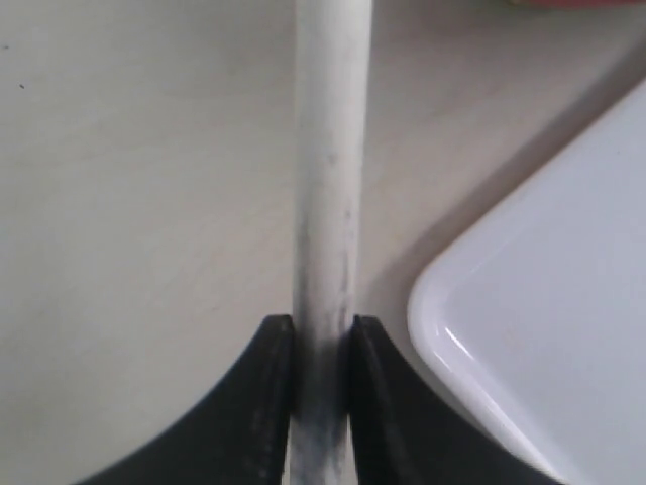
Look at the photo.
the surface at (362, 288) range from camera (cm) ... 22.0
camera-to-surface at (440, 85) distance (cm) ... 20.9
the surface at (483, 346) distance to camera (cm) ... 22.3
the surface at (85, 268) depth from viewpoint (cm) ... 21.6
